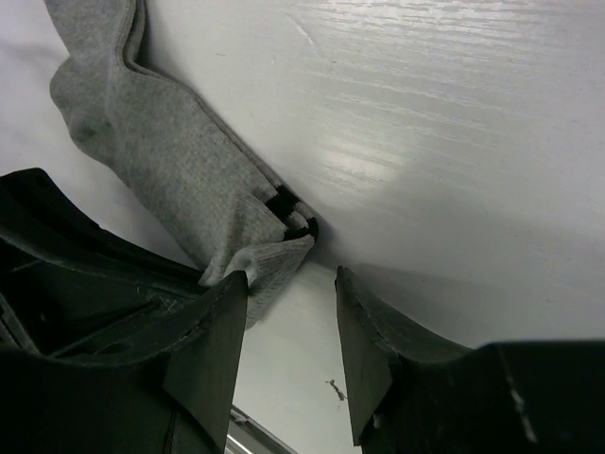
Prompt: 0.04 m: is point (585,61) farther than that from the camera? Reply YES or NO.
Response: YES.

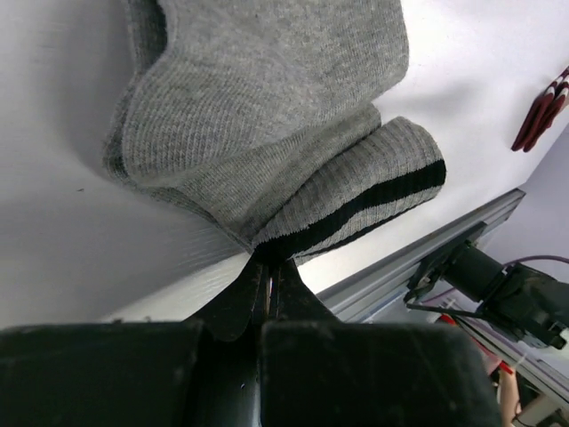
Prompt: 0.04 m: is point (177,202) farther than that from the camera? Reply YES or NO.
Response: YES.

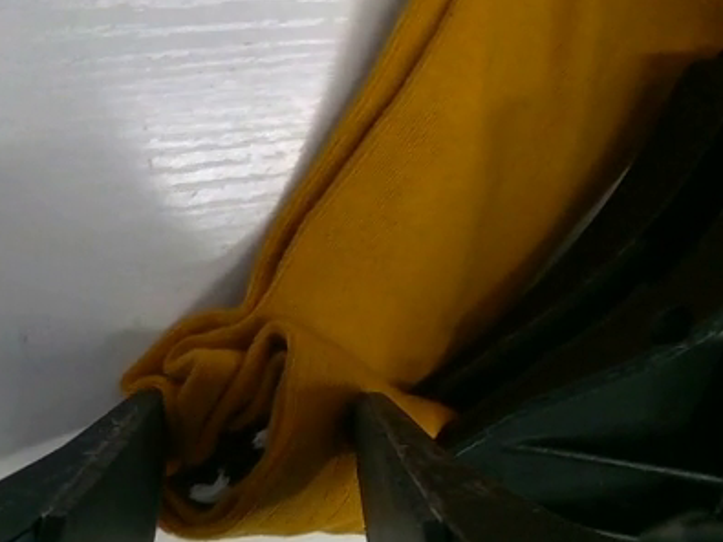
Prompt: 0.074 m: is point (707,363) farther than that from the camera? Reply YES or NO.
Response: YES.

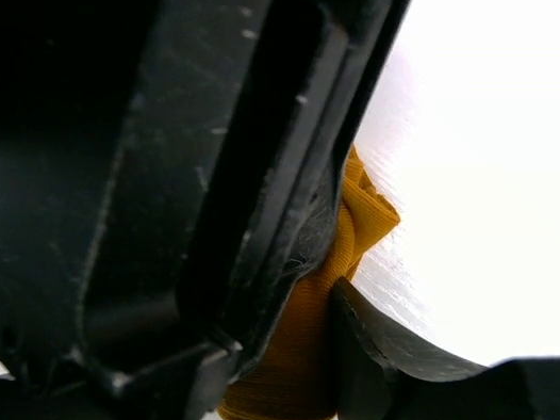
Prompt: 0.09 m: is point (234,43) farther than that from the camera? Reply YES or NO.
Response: NO.

